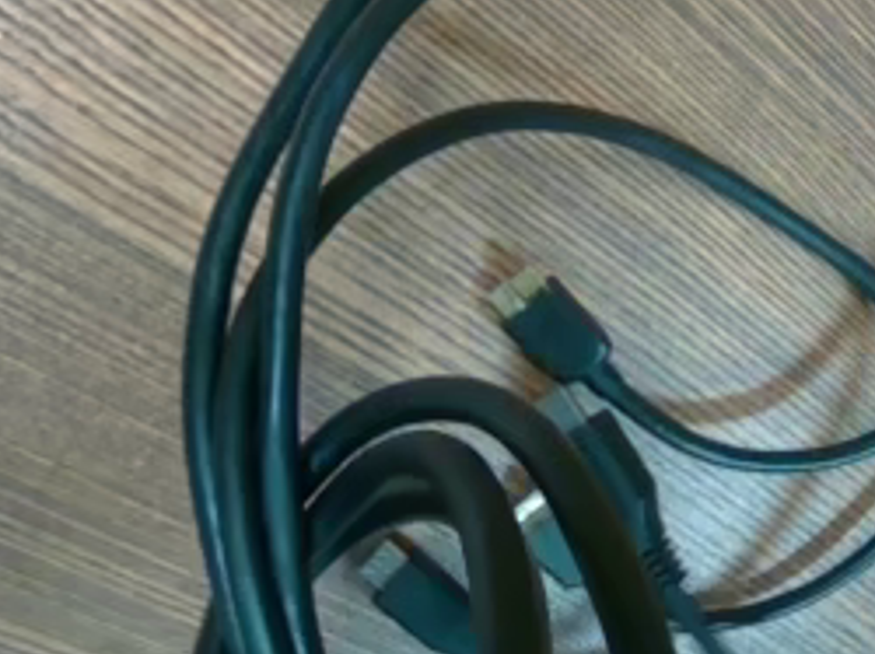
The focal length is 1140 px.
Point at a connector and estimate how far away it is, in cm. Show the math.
Pixel: (561, 337)
Edges: (504, 279), (593, 368)
Size in the image = sqrt((593 - 504)**2 + (368 - 279)**2) = 126 px
Actual size ~ 2.8 cm
Distance = focal length * actual size / size in the image = 1140 * 2.8 / 126 = 25.3 cm
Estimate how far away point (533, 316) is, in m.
0.246
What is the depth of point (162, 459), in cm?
22.7
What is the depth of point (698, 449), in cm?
27.5
